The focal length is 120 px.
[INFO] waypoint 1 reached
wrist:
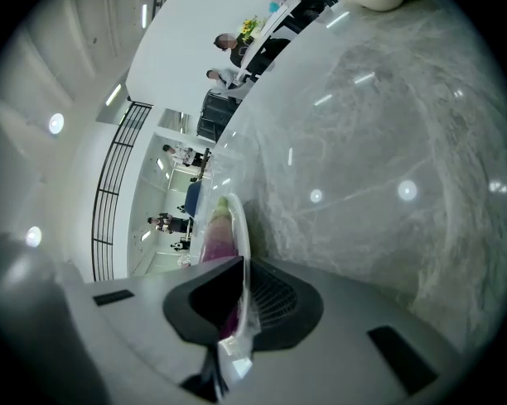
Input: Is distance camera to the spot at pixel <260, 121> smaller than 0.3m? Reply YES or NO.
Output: YES
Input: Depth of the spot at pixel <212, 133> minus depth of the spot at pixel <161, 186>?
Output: -1.80m
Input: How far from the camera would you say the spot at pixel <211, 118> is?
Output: 2.56m
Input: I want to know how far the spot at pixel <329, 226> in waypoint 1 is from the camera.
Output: 0.07m
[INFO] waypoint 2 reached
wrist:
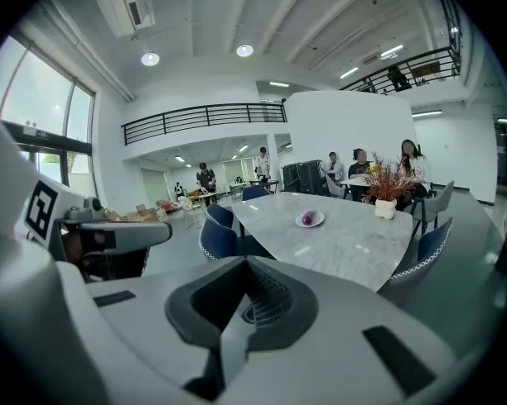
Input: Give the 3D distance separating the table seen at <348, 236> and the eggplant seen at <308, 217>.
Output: 0.18m
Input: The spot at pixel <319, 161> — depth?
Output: 3.23m
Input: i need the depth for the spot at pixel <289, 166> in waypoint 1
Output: 0.11m
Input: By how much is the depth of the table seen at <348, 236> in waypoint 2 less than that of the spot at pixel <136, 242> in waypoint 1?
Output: 2.94m
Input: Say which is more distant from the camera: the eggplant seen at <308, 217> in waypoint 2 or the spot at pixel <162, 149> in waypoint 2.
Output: the spot at pixel <162, 149> in waypoint 2
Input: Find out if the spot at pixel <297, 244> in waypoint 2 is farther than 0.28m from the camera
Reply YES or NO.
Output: YES
